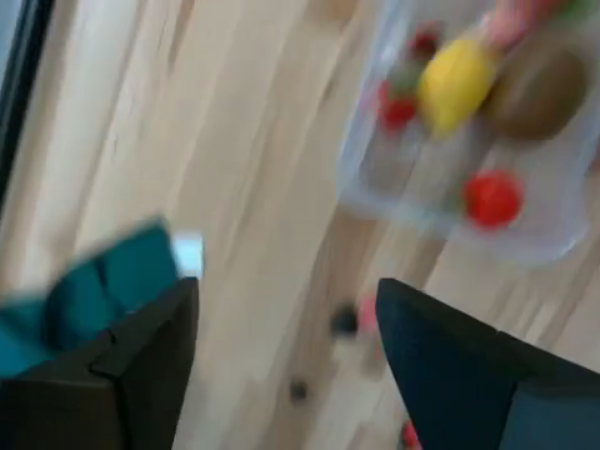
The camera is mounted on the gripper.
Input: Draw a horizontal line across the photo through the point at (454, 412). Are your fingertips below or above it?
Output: above
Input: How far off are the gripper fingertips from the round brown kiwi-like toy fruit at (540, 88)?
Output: 243 mm
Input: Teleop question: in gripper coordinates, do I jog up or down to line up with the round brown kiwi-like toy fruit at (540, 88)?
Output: up
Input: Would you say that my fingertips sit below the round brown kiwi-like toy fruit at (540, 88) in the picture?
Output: yes
